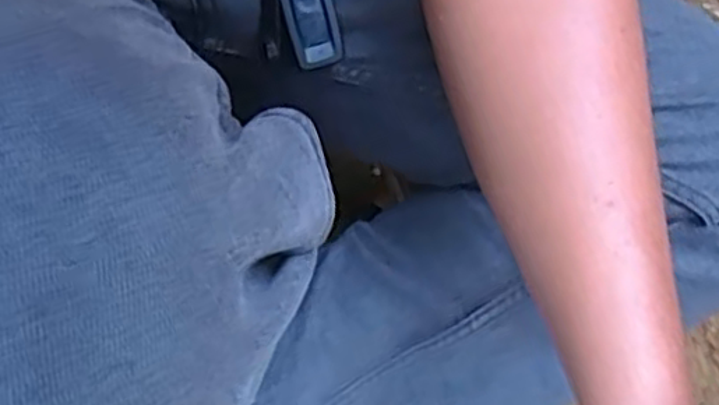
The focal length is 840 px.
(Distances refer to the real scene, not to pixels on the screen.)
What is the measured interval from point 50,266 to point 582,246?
0.237 m

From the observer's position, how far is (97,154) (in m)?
0.175

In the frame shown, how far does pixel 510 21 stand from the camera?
356 mm

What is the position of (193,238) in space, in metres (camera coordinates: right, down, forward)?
(-0.037, 0.007, 0.186)

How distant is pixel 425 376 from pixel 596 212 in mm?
213

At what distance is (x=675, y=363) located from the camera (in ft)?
1.113

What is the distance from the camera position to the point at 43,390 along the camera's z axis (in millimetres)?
168

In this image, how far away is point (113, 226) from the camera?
171 mm

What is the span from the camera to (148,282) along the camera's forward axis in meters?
0.176

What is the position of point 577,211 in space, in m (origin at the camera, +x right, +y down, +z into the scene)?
(0.088, 0.003, 0.349)

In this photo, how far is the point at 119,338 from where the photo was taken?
173 mm

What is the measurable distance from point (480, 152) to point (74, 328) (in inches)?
9.57

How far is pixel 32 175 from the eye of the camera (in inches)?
6.59

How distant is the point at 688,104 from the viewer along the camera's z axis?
1.522ft

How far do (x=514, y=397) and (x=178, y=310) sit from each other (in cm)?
38.8

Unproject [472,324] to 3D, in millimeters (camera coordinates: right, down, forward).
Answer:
(64, 68, 499)
